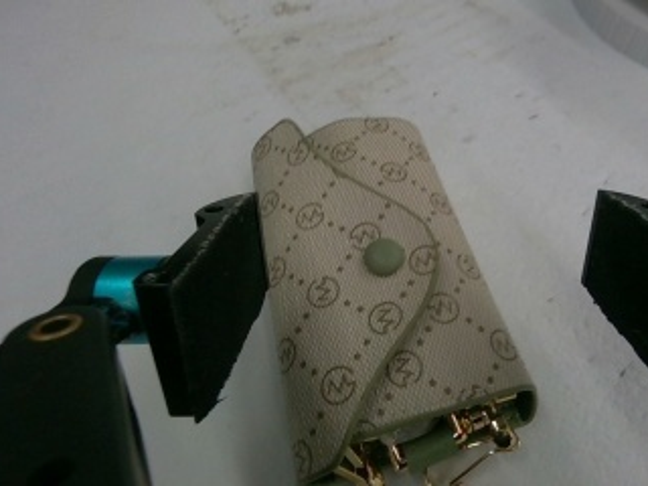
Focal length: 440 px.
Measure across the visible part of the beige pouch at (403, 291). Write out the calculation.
Physical span ≈ 5.5 cm
Endpoints: (272, 311), (482, 280)
Span in the image = √((482 - 272)² + (311 - 280)²) = 212 px
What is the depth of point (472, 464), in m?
0.113
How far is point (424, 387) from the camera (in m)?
0.097
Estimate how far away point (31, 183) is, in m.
0.168
